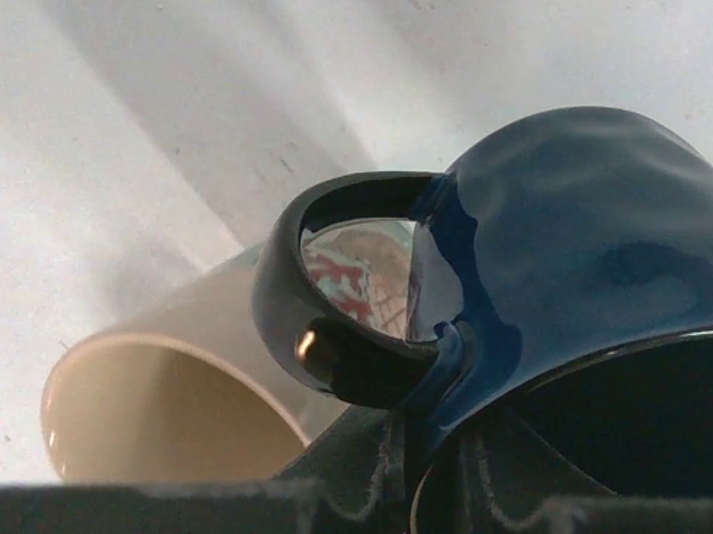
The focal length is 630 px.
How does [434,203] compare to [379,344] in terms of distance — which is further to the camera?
[434,203]

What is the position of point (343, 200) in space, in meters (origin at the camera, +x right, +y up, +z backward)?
(-0.002, 0.014, -0.139)

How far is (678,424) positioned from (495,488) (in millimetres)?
96

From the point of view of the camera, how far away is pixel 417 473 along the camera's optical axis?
78mm

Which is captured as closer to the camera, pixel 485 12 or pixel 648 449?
pixel 648 449

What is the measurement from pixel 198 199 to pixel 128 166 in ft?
0.12

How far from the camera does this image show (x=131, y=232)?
33.3cm

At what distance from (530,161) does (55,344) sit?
33.5 centimetres

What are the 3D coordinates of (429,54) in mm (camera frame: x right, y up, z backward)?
(29, 83, -247)

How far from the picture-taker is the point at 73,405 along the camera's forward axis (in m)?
0.19

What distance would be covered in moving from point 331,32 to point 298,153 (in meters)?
0.05

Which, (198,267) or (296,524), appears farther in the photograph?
(198,267)

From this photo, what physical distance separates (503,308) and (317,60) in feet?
0.62

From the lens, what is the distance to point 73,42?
30.2cm

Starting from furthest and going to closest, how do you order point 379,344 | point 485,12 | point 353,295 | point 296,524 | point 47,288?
point 47,288 → point 485,12 → point 353,295 → point 379,344 → point 296,524

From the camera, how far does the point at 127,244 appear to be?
33.7 centimetres

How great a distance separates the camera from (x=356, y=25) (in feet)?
0.83

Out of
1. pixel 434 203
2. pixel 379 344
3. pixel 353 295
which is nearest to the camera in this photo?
pixel 379 344

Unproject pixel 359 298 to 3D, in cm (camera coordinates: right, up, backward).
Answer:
(0.2, -1.1, -21.4)

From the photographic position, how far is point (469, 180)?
5.37 inches

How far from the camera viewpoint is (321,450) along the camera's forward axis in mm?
89

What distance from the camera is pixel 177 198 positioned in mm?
315

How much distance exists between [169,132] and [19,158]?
9.0 cm
